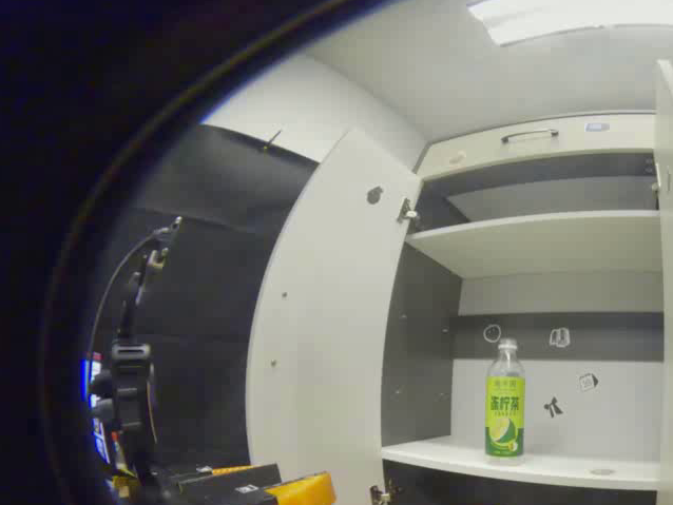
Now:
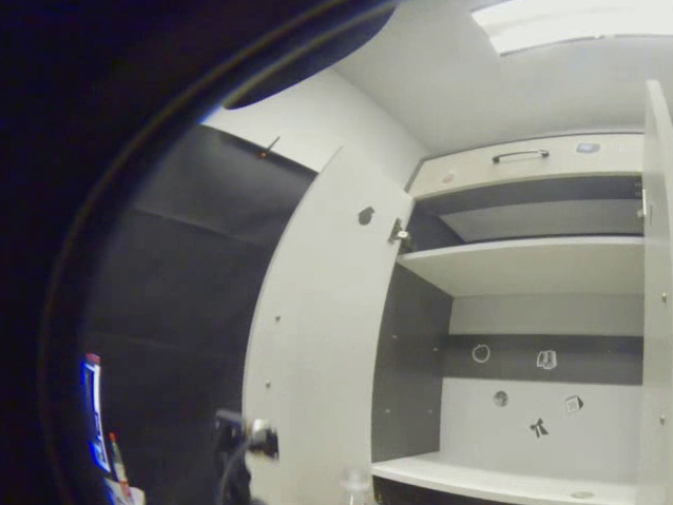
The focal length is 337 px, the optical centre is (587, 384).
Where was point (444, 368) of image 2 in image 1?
[454, 350]
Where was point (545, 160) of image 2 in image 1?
[555, 139]
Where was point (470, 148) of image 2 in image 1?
[477, 131]
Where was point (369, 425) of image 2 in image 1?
[379, 405]
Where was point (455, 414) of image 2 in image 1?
[466, 397]
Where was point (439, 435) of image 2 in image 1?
[450, 419]
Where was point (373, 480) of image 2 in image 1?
[384, 463]
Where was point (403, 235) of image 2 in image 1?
[412, 215]
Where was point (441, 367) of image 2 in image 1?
[451, 349]
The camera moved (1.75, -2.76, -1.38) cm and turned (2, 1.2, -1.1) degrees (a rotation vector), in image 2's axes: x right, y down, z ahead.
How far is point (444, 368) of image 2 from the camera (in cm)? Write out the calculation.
In image 1: (454, 350)
Lens distortion: too large to triangulate
Depth: about 76.6 cm
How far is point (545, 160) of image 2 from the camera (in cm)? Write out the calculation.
In image 1: (555, 139)
Lens distortion: too large to triangulate
Depth: about 49.2 cm
